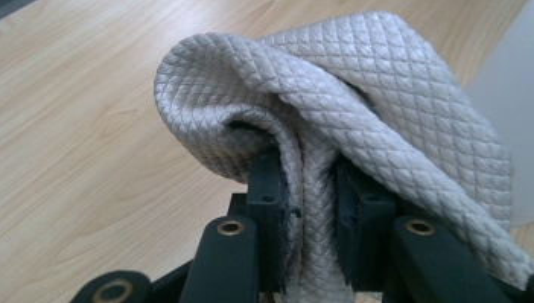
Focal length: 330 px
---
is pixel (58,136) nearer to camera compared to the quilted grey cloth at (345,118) no
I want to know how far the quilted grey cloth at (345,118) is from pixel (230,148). approx. 3.6cm
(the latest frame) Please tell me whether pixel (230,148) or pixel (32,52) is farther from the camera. pixel (32,52)
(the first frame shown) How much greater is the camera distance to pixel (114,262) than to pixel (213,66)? approx. 10.6cm
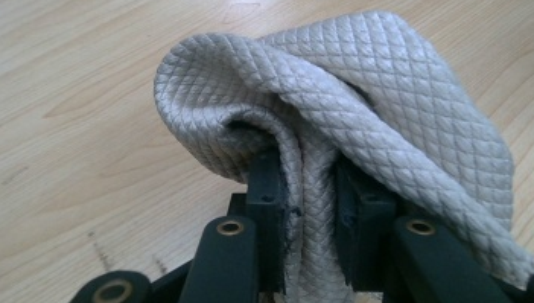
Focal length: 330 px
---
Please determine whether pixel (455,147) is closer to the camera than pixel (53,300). yes
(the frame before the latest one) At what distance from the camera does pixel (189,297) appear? approx. 5.3cm
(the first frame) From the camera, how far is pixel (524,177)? approx. 16.4cm
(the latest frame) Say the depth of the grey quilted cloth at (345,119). approx. 7.7cm
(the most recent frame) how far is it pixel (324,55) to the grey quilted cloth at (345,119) approx. 1.9cm
